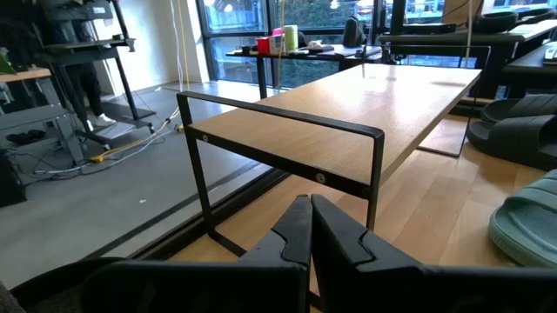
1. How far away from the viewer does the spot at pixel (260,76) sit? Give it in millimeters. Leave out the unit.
2996
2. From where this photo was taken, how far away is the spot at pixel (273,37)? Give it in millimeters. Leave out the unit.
2338
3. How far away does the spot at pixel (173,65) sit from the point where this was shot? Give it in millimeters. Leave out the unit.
4608
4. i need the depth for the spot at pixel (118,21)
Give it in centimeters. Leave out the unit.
248.2
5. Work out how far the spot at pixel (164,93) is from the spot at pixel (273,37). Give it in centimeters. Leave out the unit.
279.0
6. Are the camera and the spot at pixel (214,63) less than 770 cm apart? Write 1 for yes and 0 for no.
1
